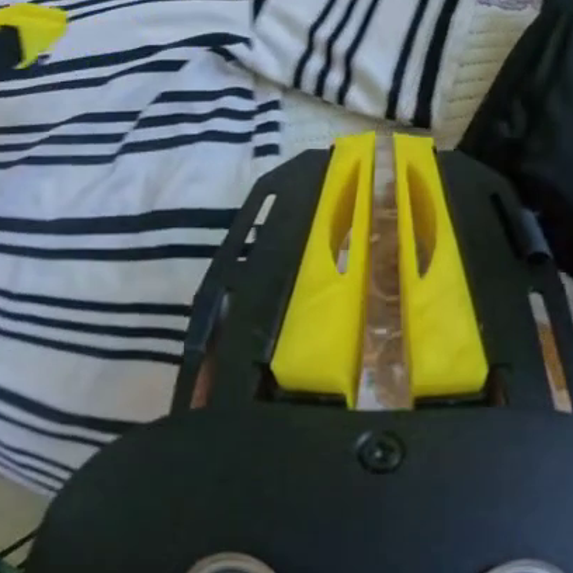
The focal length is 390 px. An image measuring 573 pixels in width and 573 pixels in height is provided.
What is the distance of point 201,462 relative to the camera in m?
0.06

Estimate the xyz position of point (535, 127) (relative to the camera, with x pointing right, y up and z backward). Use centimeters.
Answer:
(12.3, 7.4, -15.6)

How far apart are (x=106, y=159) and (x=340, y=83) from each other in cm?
21.8

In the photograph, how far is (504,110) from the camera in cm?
18.0

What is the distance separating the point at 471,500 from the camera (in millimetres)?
47

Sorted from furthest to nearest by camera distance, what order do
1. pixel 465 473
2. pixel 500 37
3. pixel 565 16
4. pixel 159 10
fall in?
pixel 159 10 > pixel 500 37 > pixel 565 16 > pixel 465 473

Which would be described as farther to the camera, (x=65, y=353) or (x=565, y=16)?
(x=65, y=353)

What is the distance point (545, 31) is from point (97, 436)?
1.566 ft

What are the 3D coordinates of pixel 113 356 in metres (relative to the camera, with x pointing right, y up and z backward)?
(-0.145, -0.064, -0.331)

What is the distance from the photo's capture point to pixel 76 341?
1.115 feet

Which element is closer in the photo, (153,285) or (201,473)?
(201,473)

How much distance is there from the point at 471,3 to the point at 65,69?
1.364ft

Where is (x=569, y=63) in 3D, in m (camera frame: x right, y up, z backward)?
(0.144, 0.107, -0.142)

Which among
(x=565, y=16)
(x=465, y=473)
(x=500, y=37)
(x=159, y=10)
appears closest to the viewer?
(x=465, y=473)

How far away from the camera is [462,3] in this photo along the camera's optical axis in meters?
0.26

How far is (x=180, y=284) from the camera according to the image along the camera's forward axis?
0.32 m

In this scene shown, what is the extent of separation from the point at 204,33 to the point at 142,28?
2.84 inches

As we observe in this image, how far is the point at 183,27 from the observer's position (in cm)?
31.8

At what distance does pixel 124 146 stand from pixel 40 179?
104 mm

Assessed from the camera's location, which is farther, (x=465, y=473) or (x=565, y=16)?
(x=565, y=16)

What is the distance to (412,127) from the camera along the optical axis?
26.7 cm

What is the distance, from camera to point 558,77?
14.8 centimetres
